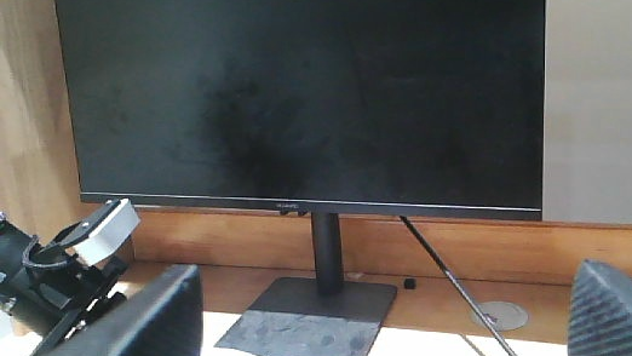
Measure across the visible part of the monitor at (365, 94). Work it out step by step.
Physical size ~ 54.3 cm
Opposite edges: (71, 123), (544, 77)
Apparent size = sqrt((544 - 71)**2 + (123 - 77)**2) = 475 px
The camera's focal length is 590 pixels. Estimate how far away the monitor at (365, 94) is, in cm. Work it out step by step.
Depth = focal length * physical size / apparent size = 590 * 54.3 / 475 = 67.4 cm
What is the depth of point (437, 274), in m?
0.838
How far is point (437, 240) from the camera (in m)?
0.827
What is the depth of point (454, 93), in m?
0.593
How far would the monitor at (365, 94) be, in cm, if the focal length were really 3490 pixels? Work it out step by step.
Depth = focal length * physical size / apparent size = 3490 * 54.3 / 475 = 399.0 cm
